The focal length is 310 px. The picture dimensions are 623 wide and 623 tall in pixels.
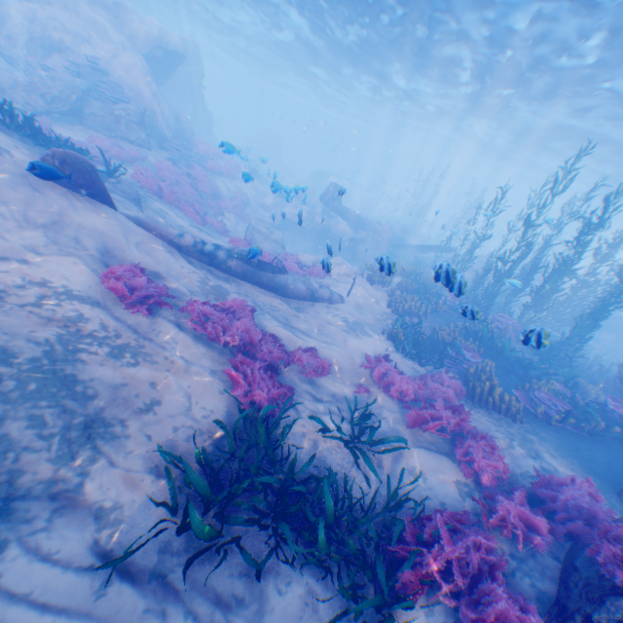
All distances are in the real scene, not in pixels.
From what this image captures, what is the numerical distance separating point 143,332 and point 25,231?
3.44 meters

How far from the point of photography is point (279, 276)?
38.1ft

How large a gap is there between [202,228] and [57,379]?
10.5 meters

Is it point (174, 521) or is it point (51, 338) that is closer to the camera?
point (174, 521)

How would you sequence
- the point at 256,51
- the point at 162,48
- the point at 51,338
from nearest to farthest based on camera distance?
1. the point at 51,338
2. the point at 162,48
3. the point at 256,51

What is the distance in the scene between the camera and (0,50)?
56.7 ft

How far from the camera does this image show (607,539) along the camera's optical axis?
4.41 metres

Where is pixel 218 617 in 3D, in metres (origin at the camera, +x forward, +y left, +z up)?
(3.73, 1.11, -3.67)

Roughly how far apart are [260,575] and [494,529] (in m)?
4.18

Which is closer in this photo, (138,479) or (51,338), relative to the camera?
(138,479)

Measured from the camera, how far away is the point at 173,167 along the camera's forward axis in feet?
56.4

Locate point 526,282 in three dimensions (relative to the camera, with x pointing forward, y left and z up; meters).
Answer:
(15.62, -10.77, 1.44)

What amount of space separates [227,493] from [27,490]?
2.44 m

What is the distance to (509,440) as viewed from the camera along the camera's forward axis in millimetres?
7734

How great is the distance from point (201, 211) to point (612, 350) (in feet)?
84.1

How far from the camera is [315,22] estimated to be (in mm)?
21984

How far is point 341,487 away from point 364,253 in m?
19.6

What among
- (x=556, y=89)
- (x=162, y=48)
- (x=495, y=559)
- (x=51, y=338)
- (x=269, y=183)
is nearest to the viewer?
(x=495, y=559)

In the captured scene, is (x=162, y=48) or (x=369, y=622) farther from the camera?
(x=162, y=48)

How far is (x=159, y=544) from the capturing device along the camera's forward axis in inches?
160

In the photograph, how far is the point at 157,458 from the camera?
16.0 ft

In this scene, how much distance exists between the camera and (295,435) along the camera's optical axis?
20.9 ft

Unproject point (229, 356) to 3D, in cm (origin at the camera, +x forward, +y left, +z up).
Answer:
(748, 198, -109)
